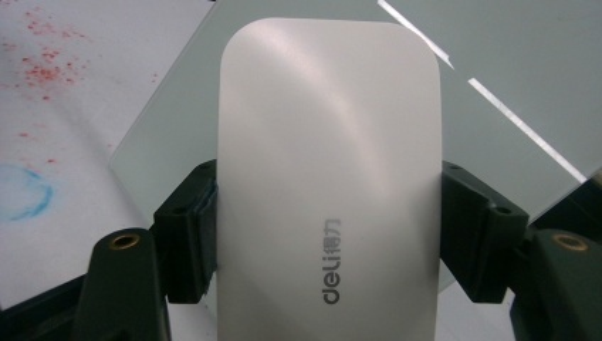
1. Determine whether the board @ <511, 85> is located at a distance greater than 20cm from the camera. Answer in JSON.
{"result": false}
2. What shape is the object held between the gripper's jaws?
A rectangle with rounded corners
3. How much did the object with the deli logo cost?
Can't tell from the photo
4. What distance is there between the board @ <511, 85> and the spot @ <331, 171>? (Unit: centimeters) Answer in JSON.
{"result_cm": 12.8}
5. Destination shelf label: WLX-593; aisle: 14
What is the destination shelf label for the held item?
WLX-593
6. Depth reading at the spot @ <331, 171>? (Unit: centimeters) Answer in JSON.
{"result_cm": 8.5}
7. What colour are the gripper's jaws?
The gripper's jaws are black.
